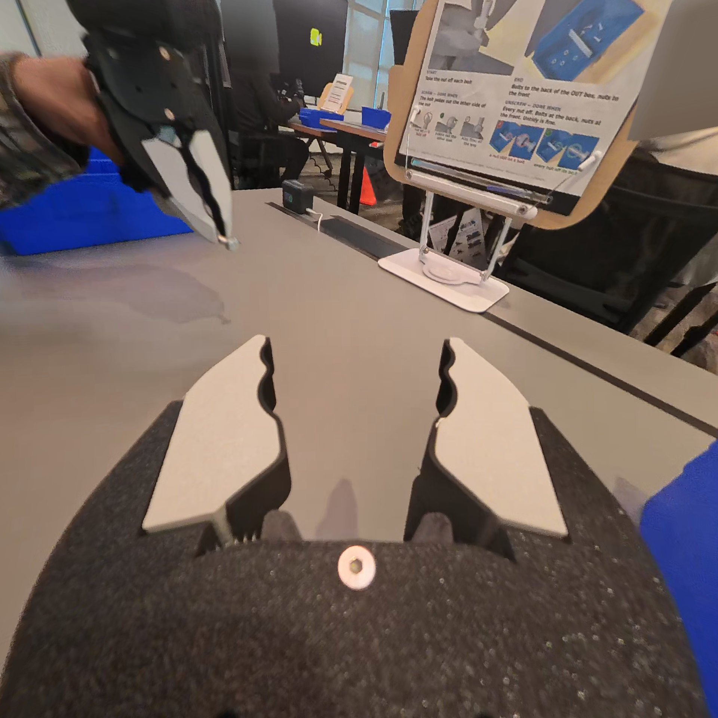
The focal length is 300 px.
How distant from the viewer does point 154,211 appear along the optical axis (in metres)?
0.507

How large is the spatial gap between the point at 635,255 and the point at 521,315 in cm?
74.2

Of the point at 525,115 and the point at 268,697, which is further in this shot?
the point at 525,115

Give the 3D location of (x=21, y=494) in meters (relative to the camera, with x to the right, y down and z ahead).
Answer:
(-0.234, 0.094, 0.209)

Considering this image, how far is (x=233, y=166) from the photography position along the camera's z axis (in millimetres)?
2289

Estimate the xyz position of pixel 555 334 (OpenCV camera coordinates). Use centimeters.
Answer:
(31.7, -4.0, 48.6)

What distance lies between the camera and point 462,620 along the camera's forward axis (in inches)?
1.72

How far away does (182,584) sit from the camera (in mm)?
47

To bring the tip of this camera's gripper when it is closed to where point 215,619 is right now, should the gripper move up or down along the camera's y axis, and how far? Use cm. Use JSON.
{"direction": "down", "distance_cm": 4.7}

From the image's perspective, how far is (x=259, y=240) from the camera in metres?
0.594

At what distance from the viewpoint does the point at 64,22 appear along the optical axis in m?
3.153

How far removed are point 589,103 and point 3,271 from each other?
2.513 feet

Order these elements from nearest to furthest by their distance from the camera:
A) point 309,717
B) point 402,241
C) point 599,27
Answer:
point 309,717
point 599,27
point 402,241

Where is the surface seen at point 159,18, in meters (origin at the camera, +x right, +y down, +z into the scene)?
(-0.121, -0.207, 0.183)

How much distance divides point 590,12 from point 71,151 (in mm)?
562

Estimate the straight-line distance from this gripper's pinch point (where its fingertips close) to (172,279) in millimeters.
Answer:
417

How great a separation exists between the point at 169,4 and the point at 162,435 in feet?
0.831

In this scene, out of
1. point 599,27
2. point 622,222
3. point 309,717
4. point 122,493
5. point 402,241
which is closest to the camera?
point 309,717

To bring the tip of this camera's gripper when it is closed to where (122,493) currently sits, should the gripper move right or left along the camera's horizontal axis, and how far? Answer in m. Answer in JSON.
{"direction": "left", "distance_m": 0.050}

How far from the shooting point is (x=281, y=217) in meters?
0.712

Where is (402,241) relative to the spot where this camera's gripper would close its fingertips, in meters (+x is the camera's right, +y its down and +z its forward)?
(0.102, -0.270, 0.570)

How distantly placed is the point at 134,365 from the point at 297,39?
503.7 cm

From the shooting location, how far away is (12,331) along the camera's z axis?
32.1 centimetres

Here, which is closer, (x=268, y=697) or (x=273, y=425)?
(x=268, y=697)

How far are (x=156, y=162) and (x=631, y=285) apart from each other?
128.2cm

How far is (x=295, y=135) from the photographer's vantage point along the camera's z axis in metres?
2.501

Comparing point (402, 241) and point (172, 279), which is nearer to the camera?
point (172, 279)
